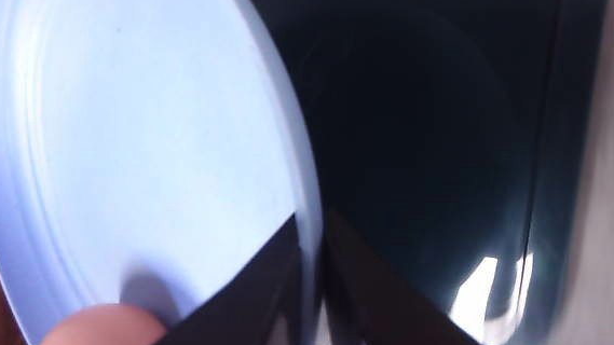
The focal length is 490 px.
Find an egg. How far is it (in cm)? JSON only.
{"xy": [106, 329], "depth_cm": 16.6}
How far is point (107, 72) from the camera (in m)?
0.18
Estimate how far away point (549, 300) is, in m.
0.15
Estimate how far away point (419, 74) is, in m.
0.18
